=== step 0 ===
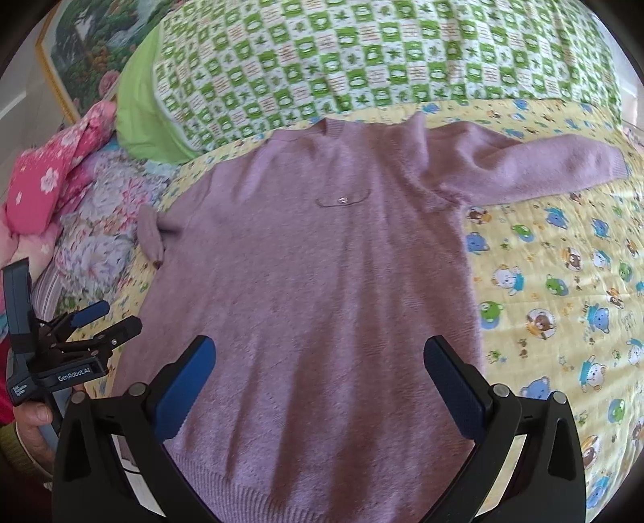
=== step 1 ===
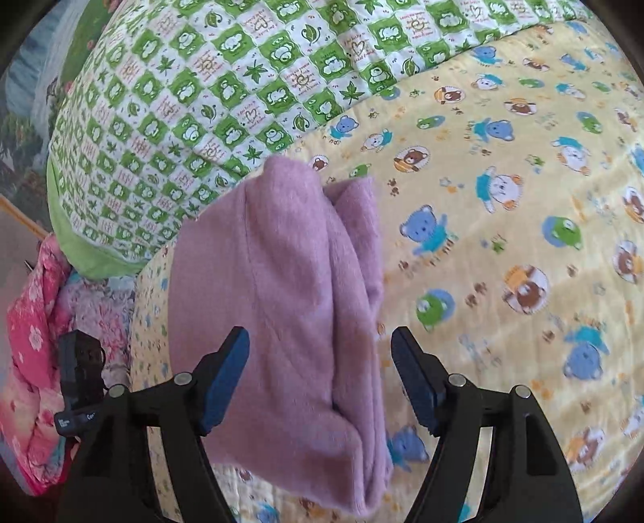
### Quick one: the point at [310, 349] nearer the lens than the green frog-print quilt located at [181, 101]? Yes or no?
Yes

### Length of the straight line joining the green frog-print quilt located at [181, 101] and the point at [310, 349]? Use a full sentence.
The straight-line distance between the green frog-print quilt located at [181, 101] and the point at [310, 349] is 32.8 centimetres.

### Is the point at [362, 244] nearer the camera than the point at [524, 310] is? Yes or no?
No

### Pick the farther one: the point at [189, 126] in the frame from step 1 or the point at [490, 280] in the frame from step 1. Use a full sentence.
Checking the point at [189, 126] in the frame from step 1 against the point at [490, 280] in the frame from step 1, the farther from the camera turns out to be the point at [189, 126] in the frame from step 1.

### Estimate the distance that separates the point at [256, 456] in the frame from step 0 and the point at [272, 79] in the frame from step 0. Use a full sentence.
A string stretched from the point at [256, 456] in the frame from step 0 to the point at [272, 79] in the frame from step 0 would measure 60.6 centimetres.

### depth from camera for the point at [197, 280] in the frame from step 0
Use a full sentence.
Measured from the camera, the point at [197, 280] in the frame from step 0 is 33.8 centimetres away.

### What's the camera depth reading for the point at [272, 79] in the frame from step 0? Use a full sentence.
As far as I can tell, the point at [272, 79] in the frame from step 0 is 40.2 centimetres from the camera.

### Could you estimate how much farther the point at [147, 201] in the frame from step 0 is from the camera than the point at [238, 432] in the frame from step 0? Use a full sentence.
The difference in camera distance, the point at [147, 201] in the frame from step 0 minus the point at [238, 432] in the frame from step 0, is 36.4 centimetres.

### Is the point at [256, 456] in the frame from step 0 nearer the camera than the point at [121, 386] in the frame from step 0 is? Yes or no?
Yes

